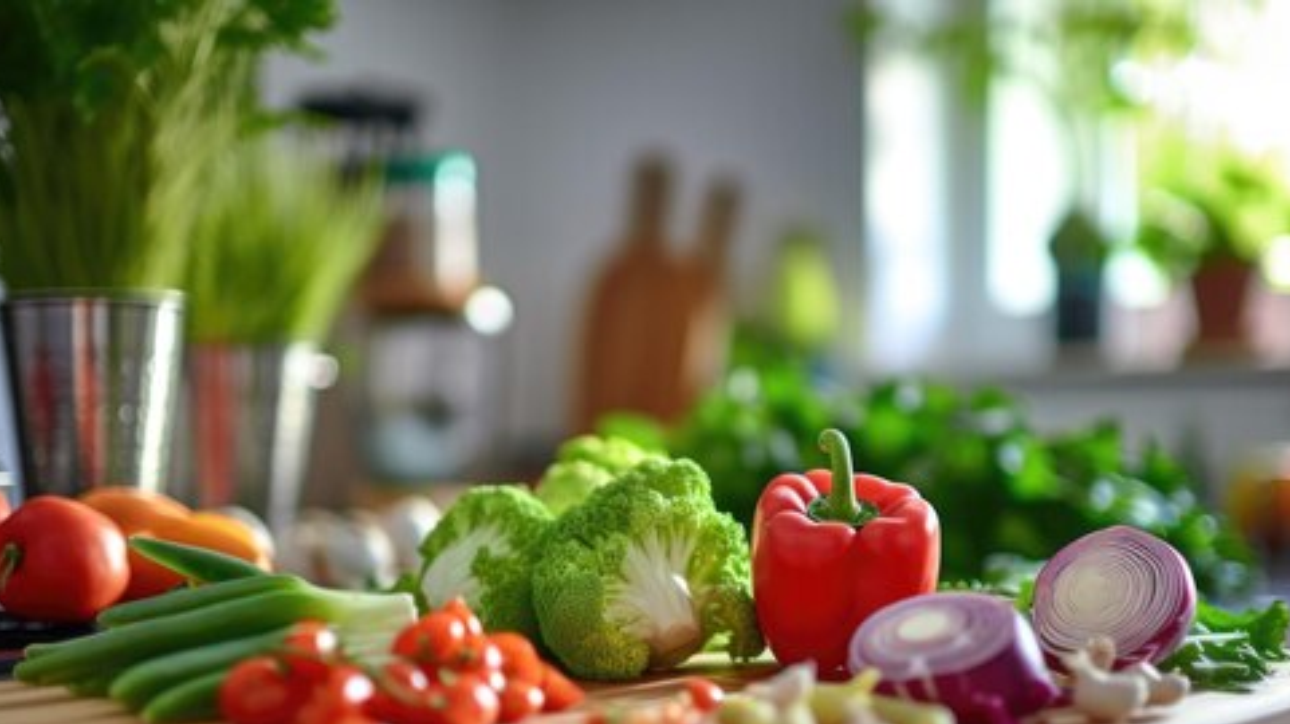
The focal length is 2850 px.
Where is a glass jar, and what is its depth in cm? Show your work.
Position in the image: (427, 237)
Opposite edges: (408, 312), (446, 151)
Span in the image = √((446 − 408)² + (312 − 151)²) = 165 px
True span ≈ 16.8 cm
Depth = focal length × true span / span in the image = 2850 × 16.8 / 165 = 290.2 cm
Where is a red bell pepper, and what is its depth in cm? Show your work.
Position in the image: (838, 556)
Opposite edges: (781, 660), (881, 478)
Span in the image = √((881 − 781)² + (660 − 478)²) = 208 px
True span ≈ 9.0 cm
Depth = focal length × true span / span in the image = 2850 × 9.0 / 208 = 123.3 cm
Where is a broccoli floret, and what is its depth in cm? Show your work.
Position in the image: (645, 577)
Opposite edges: (543, 626), (741, 529)
Span in the image = √((741 − 543)² + (626 − 529)²) = 220 px
True span ≈ 9.8 cm
Depth = focal length × true span / span in the image = 2850 × 9.8 / 220 = 127.0 cm
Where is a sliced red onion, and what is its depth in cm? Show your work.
Position in the image: (958, 658)
Opposite edges: (859, 628), (1060, 693)
Span in the image = √((1060 − 859)² + (693 − 628)²) = 211 px
True span ≈ 8.2 cm
Depth = focal length × true span / span in the image = 2850 × 8.2 / 211 = 110.8 cm
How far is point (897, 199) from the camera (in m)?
3.131
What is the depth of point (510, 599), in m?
1.306
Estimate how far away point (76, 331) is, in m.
1.500
